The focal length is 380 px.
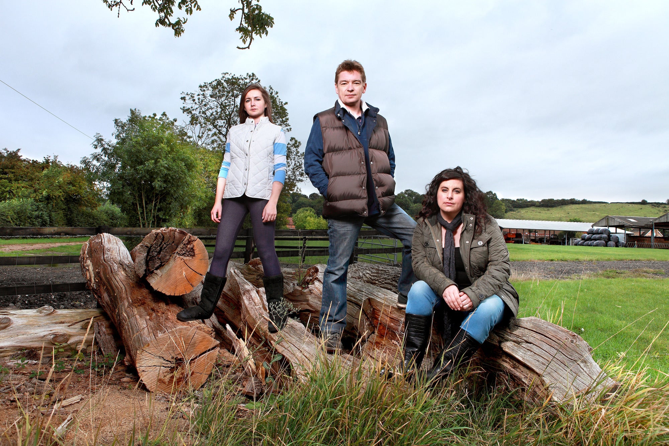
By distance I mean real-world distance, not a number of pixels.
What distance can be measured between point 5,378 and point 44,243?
64.9 ft

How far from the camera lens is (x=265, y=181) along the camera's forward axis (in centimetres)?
303

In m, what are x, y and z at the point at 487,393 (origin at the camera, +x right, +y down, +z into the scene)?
(0.98, 1.09, 2.39)

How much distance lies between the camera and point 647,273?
11.2 m

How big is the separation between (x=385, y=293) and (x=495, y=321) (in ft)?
3.90

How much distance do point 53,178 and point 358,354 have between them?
72.3 feet

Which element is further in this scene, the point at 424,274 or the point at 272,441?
the point at 424,274

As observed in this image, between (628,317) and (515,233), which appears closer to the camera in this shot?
(628,317)

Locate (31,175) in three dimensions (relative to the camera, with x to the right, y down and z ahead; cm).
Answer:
(-1779, -280, 2205)

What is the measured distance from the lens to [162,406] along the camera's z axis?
226 centimetres

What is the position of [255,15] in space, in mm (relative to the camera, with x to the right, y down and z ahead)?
(-1221, -3185, 5773)

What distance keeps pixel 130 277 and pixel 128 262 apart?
0.26 m

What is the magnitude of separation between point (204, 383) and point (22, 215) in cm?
2059

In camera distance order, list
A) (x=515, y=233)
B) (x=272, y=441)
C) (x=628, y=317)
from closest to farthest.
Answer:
(x=272, y=441) < (x=628, y=317) < (x=515, y=233)

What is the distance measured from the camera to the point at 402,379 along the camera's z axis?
72.6 inches

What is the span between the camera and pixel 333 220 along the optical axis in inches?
113

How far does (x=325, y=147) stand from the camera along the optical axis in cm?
287

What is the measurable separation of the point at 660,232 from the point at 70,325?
200 feet

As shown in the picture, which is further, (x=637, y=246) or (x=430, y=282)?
(x=637, y=246)

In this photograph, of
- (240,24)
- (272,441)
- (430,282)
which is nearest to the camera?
(272,441)

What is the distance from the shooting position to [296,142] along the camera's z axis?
1953 centimetres

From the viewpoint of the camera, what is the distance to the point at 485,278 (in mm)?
2365

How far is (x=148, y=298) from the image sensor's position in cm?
336
